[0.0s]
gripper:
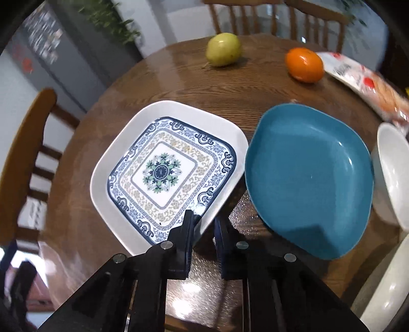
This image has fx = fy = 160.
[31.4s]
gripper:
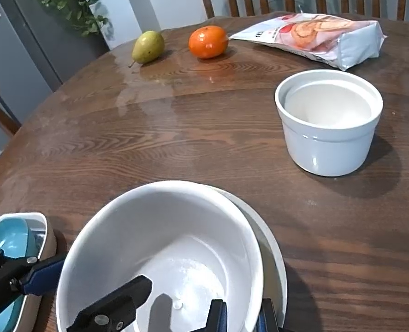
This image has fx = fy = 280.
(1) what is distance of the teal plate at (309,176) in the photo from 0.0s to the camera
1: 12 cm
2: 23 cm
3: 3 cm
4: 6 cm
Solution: 1: 12 cm
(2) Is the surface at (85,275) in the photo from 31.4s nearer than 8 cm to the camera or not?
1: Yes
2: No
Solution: 2: No
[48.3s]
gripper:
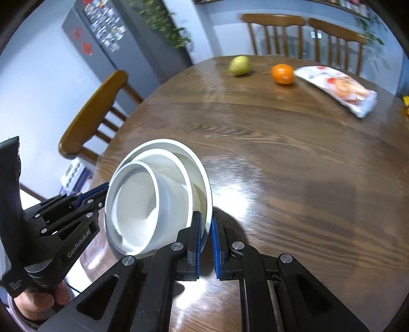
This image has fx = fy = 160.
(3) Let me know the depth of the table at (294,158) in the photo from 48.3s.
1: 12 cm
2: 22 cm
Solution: 2: 22 cm
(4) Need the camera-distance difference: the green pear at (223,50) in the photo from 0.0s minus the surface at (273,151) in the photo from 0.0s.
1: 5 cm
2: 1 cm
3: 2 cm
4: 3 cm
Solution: 1: 5 cm
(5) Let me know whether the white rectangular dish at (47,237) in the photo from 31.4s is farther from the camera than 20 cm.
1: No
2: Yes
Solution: 2: Yes
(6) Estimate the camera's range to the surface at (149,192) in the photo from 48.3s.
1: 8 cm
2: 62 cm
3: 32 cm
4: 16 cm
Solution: 4: 16 cm
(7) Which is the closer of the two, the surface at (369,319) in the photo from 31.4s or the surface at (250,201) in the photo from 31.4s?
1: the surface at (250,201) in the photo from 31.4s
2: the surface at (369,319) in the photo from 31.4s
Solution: 2: the surface at (369,319) in the photo from 31.4s
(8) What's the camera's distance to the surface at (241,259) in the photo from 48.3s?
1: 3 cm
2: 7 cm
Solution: 2: 7 cm
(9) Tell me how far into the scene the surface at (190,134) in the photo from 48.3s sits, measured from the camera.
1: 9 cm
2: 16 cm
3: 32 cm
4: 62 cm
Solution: 3: 32 cm
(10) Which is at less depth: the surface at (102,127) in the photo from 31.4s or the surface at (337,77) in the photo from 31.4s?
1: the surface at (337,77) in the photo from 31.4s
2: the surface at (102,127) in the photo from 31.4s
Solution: 1: the surface at (337,77) in the photo from 31.4s
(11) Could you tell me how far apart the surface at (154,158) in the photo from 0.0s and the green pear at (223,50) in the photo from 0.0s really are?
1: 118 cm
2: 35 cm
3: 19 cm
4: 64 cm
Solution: 3: 19 cm
